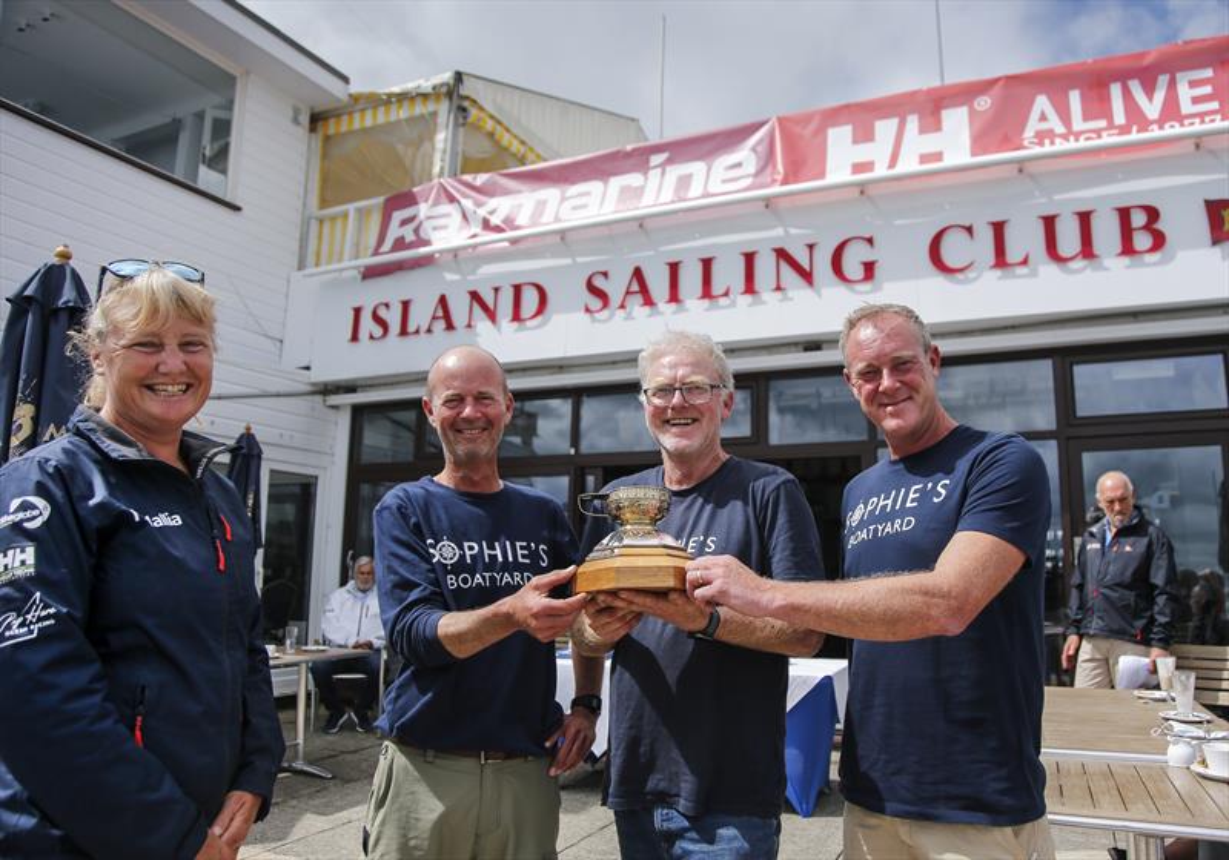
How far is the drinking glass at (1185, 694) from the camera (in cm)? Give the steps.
Edges: (1183, 669), (1184, 713)
Actual size ≈ 16.8 cm
Size in pixels = √((1184 - 1183)² + (713 - 669)²) = 44 px
Focal length ≈ 840 px
Distance = focal length × actual size / size in pixels = 840 × 16.8 / 44 = 320.7 cm
